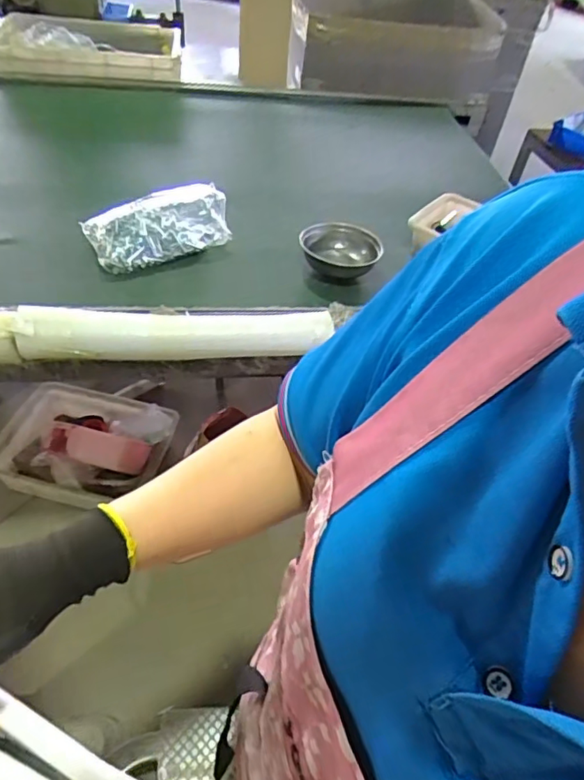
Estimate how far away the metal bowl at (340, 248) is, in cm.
102.6
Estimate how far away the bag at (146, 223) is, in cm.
100.0
